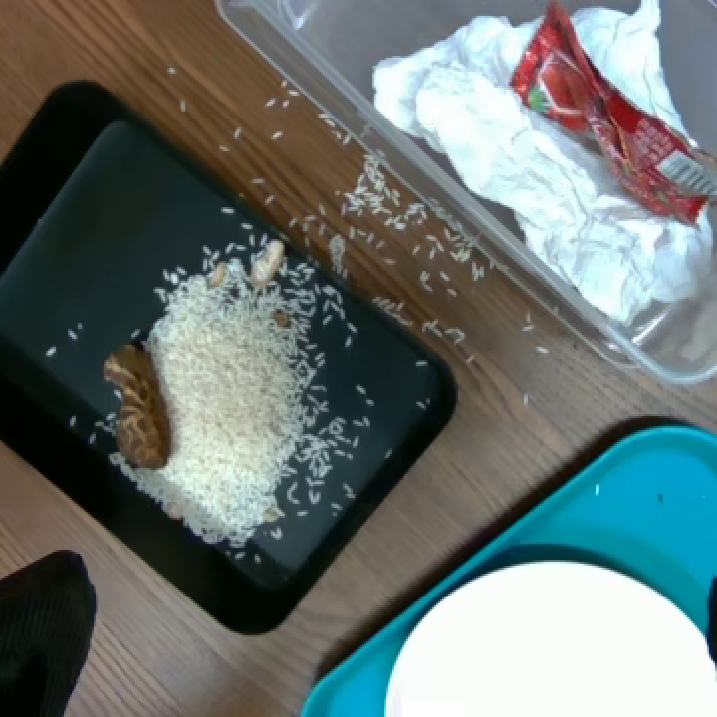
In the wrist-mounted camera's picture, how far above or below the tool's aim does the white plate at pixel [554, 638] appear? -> 8.9in down
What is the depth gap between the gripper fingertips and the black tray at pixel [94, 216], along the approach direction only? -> 11.9in
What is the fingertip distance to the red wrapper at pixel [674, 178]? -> 10.5in
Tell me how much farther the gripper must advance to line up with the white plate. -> 7.3in
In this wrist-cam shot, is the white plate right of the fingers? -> yep
